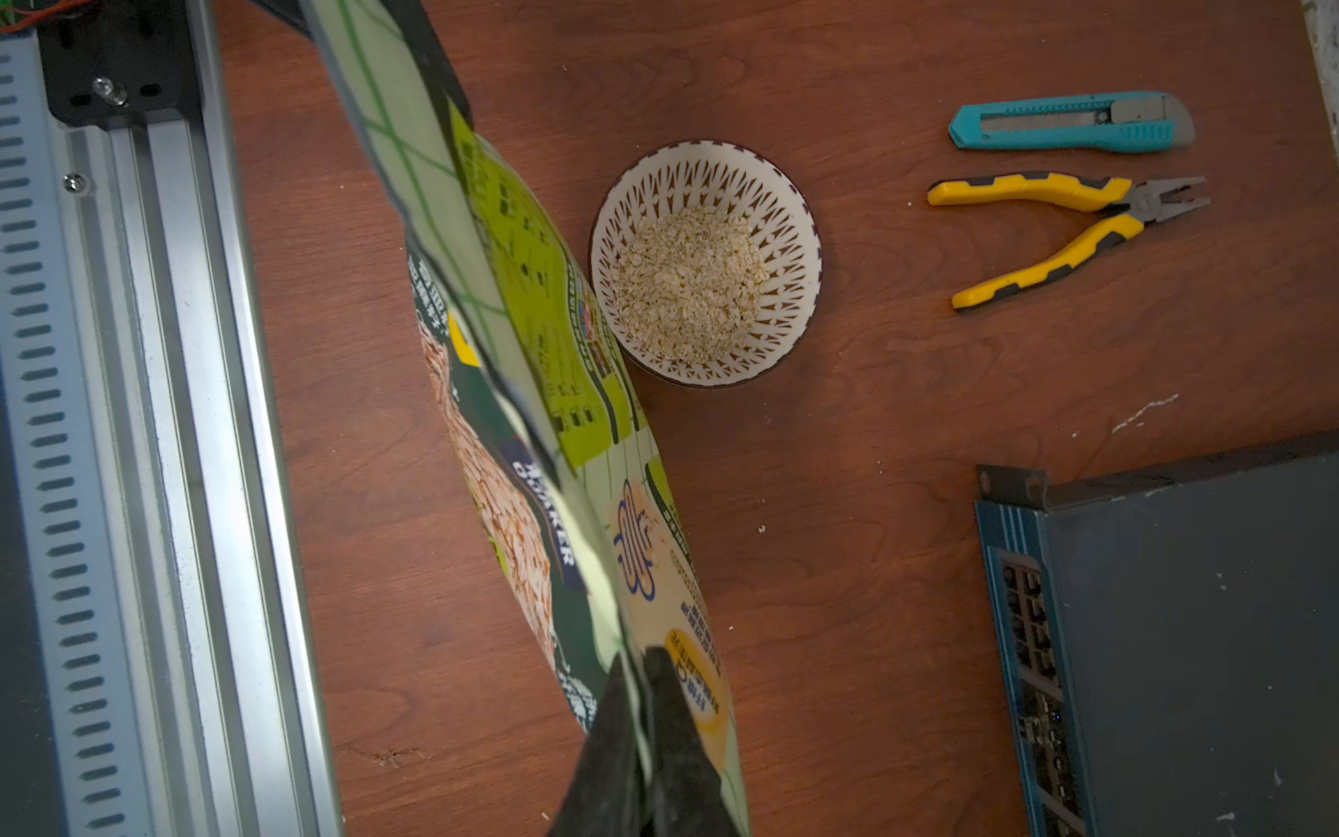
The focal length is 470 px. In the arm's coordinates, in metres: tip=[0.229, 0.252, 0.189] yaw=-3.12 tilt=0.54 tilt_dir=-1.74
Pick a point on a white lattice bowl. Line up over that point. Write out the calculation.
White lattice bowl: pixel (690, 172)
Spot straight below the gripper: (611, 526)
Gap right in the picture ~ 0.037 m
Gap up in the picture ~ 0.178 m
Picture right, in the arm's axes = (cos(yaw), sin(yaw)) = (cos(-3.12), sin(-3.12)) = (-1.000, -0.022)
Picture up, in the arm's axes = (-sin(yaw), cos(yaw)) = (0.022, -1.000)
Move = gap right * picture right + gap up * picture up = 0.037 * (-1.000, -0.022) + 0.178 * (0.022, -1.000) = (-0.033, -0.179) m
Target = tip + move = (0.229, 0.252) + (-0.033, -0.179) = (0.196, 0.073) m
Distance to move = sqrt((-0.033)**2 + (-0.179)**2) = 0.182 m
Lined up before moving (within 0.02 m)? 0.182 >= 0.02, so no
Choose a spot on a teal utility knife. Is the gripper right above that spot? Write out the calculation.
Teal utility knife: pixel (1132, 123)
Spot straight below the gripper: (611, 526)
Gap right in the picture ~ 0.329 m
Gap up in the picture ~ 0.239 m
Picture right, in the arm's axes = (cos(yaw), sin(yaw)) = (cos(-3.12), sin(-3.12)) = (-1.000, -0.022)
Picture up, in the arm's axes = (-sin(yaw), cos(yaw)) = (0.022, -1.000)
Move = gap right * picture right + gap up * picture up = 0.329 * (-1.000, -0.022) + 0.239 * (0.022, -1.000) = (-0.324, -0.246) m
Target = tip + move = (0.229, 0.252) + (-0.324, -0.246) = (-0.095, 0.006) m
Distance to move = sqrt((-0.324)**2 + (-0.246)**2) = 0.407 m
Lined up (within 0.02 m)? 0.407 >= 0.02, so no
